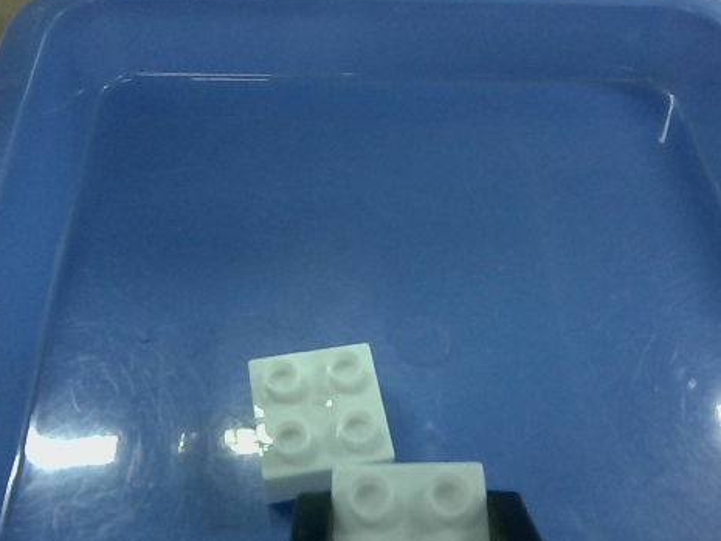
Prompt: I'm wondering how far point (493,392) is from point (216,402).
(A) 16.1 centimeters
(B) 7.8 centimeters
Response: B

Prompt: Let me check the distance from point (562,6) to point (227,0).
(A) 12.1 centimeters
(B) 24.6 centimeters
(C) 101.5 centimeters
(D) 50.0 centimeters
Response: A

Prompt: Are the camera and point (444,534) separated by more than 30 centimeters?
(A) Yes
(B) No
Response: B

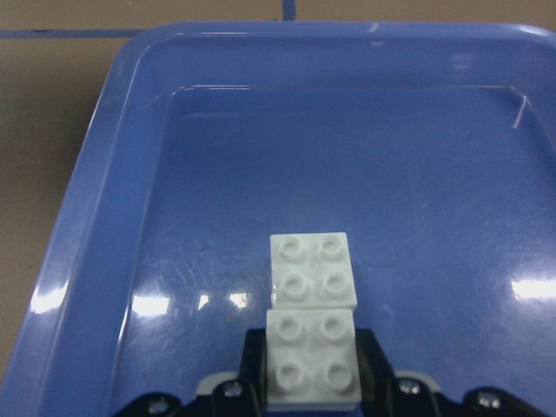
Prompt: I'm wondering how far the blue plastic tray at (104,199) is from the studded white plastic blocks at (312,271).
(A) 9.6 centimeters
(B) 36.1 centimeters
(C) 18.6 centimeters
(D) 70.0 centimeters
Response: A

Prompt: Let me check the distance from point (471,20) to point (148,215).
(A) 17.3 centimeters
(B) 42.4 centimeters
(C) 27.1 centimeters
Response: C

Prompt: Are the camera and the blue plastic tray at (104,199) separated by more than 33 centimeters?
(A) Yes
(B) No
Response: B

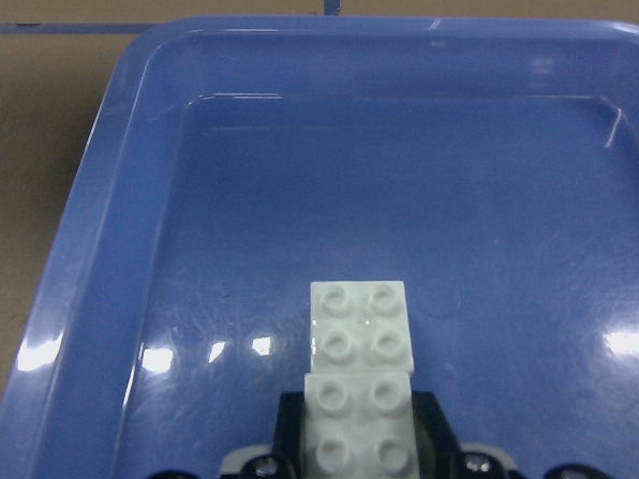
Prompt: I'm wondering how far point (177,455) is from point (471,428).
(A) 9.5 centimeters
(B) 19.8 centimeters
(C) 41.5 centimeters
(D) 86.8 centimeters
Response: A

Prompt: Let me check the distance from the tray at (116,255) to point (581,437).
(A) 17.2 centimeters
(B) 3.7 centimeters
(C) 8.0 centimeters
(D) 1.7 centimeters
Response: A

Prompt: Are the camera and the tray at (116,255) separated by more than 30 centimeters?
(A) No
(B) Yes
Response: A

